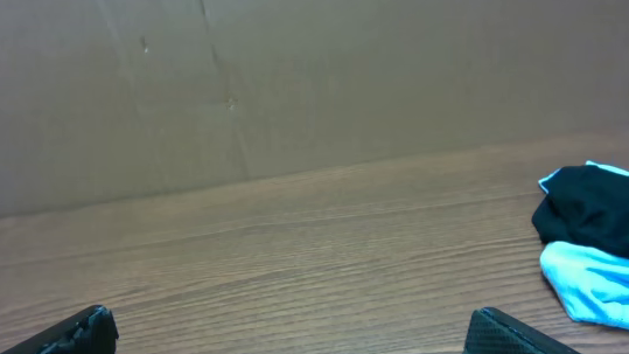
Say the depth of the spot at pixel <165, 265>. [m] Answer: 0.448 m.
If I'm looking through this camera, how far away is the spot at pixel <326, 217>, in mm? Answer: 493 mm.
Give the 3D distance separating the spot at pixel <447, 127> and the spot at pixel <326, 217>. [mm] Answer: 260 mm.
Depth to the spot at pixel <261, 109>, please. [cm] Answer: 58.8 cm.
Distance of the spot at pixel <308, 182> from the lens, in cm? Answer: 59.8 cm.
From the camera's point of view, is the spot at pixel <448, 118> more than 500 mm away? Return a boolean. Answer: True
